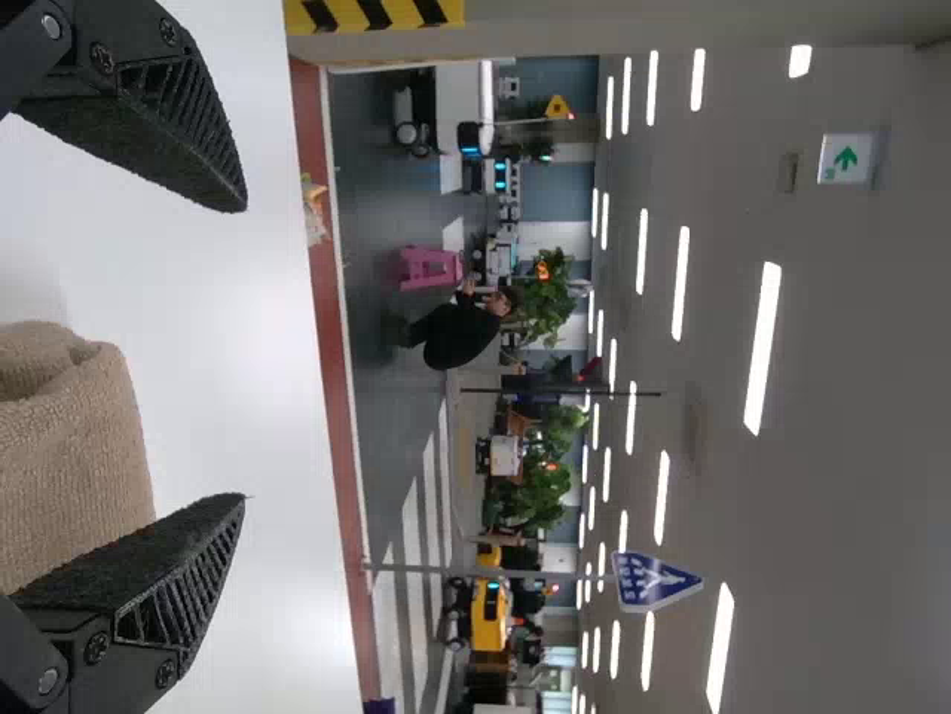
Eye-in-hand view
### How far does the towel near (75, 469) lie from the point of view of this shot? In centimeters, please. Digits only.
23

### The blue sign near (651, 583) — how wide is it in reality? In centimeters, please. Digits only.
48

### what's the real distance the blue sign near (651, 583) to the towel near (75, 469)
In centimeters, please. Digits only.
359

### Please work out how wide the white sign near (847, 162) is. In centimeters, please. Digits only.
25

